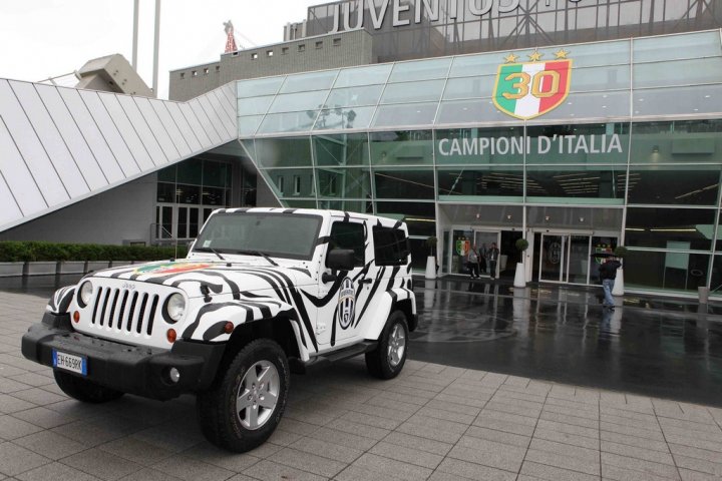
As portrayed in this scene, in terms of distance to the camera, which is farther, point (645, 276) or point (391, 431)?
point (645, 276)

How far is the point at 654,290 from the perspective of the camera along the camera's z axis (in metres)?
19.5

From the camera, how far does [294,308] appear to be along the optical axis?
4535 millimetres

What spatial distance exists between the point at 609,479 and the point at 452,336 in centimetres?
607

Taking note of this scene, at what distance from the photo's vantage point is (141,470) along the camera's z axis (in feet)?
12.1

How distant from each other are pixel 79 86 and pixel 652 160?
24698mm

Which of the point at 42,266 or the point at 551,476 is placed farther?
the point at 42,266

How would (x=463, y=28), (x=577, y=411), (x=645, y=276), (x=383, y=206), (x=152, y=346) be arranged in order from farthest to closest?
(x=463, y=28) → (x=383, y=206) → (x=645, y=276) → (x=577, y=411) → (x=152, y=346)

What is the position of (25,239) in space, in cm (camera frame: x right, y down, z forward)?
(-1216, -2, 1911)

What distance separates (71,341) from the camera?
409 cm

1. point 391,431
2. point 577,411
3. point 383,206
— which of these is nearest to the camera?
point 391,431

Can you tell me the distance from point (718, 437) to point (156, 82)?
41327mm

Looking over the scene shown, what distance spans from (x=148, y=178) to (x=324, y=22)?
23520mm

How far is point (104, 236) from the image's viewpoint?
878 inches

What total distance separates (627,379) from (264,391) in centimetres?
563

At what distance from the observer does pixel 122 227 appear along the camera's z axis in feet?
76.6

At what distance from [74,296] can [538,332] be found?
9033 millimetres

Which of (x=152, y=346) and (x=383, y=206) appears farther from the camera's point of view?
(x=383, y=206)

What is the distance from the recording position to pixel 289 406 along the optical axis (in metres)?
5.23

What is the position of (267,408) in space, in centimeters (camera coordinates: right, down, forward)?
(-75, 135, 424)

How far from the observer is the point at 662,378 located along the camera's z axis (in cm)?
761

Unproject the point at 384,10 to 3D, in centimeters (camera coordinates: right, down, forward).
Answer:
(173, -1691, 3872)

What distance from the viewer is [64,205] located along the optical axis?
1642 centimetres
